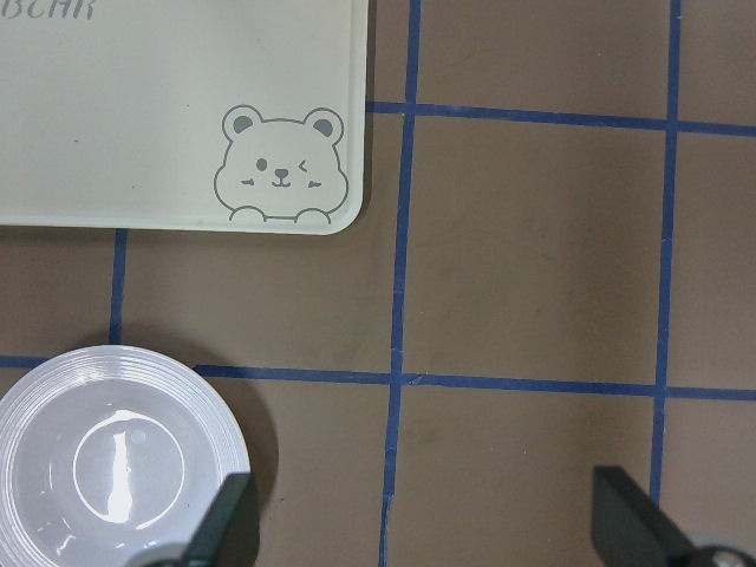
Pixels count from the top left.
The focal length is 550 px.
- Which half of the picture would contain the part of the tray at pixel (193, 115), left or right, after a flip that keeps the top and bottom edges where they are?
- Right
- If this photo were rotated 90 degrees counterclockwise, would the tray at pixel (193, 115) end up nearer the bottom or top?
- Bottom
